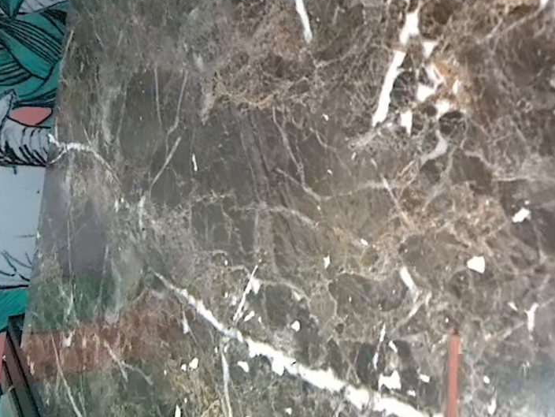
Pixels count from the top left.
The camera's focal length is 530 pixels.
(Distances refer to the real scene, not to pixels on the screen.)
Operator: I'd like to know the distance between point (293, 30) and point (410, 314).
Robot: 126 mm
Operator: Is point (464, 167) out past 120 mm from the camera? Reply YES or NO.
Robot: YES
Operator: Which of point (111, 232) and point (410, 314) is at the front, depth-wise?
Robot: point (410, 314)
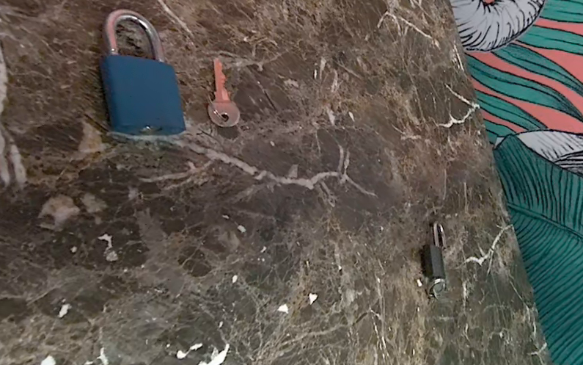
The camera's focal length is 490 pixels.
Operator: I'd like to know the distance between point (460, 102) and point (433, 125).
Robot: 117 mm
Operator: Is point (74, 239) out past 340 mm from the camera? Reply YES or NO.
Robot: NO
Operator: Which of point (461, 300) and point (483, 181) is at the front, depth-wise?
Robot: point (461, 300)
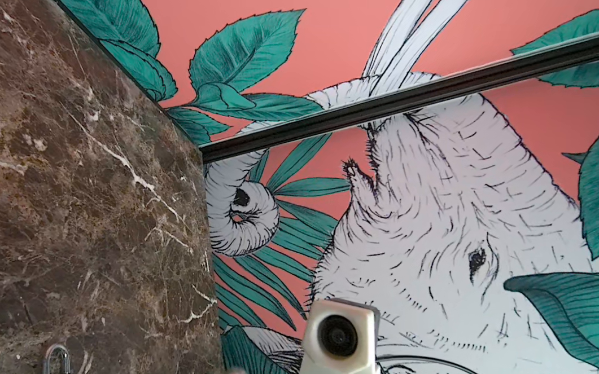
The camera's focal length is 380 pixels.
Operator: I'd like to know the distance between point (387, 163) and point (99, 16).
Robot: 582 mm
Operator: Is point (47, 244) out past 100 mm from the camera? Reply YES or NO.
Robot: YES
Operator: Which of point (99, 16) and point (387, 163) is at the front, depth-wise?
Robot: point (99, 16)
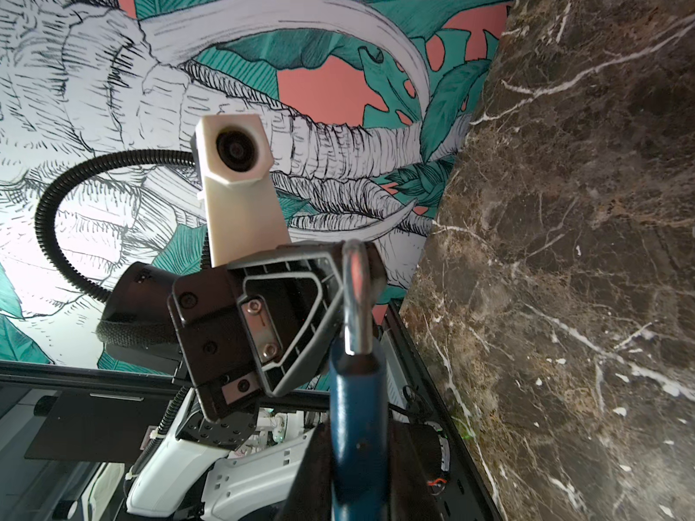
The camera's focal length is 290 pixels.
Operator: I'd like to know the distance between point (593, 186) and point (454, 472).
Robot: 331 mm
Operator: Is point (370, 479) out past 110 mm from the camera? Reply YES or NO.
Robot: NO
Operator: Which of point (593, 186) and point (454, 472) is at the front, depth-wise?
Robot: point (593, 186)
